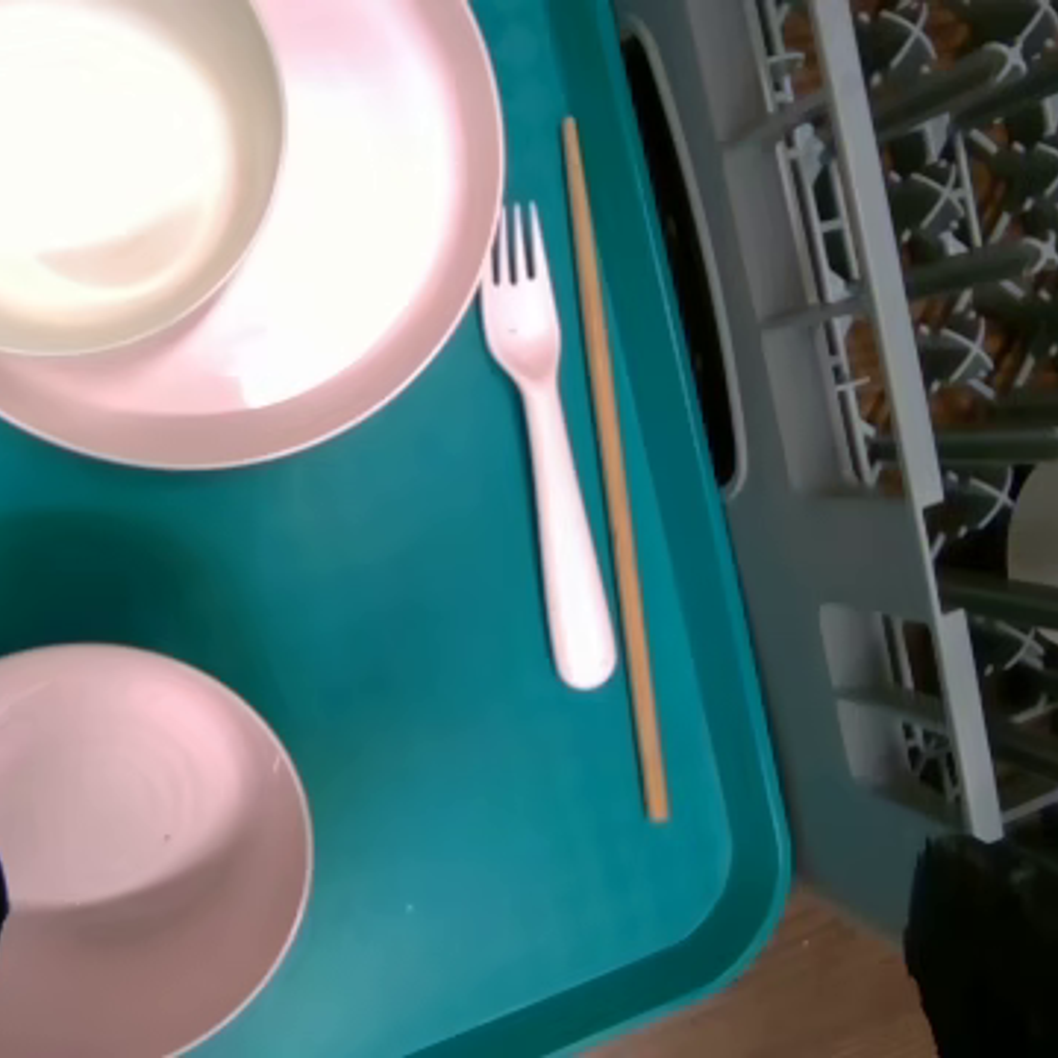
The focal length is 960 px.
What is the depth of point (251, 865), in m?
0.281
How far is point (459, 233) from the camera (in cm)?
29.5
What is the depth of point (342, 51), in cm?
28.9
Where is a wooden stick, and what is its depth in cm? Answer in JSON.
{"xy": [568, 130], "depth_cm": 31.1}
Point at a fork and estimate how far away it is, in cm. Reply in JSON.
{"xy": [518, 283], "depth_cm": 30.8}
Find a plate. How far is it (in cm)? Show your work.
Pixel: (224, 395)
Edges: (46, 440), (488, 62)
Size in the image = √((488 - 46)² + (440 - 62)²) = 582 px
Physical size ≈ 17.0 cm
Distance = focal length · physical size / size in the image = 960 · 17.0 / 582 = 28.0 cm
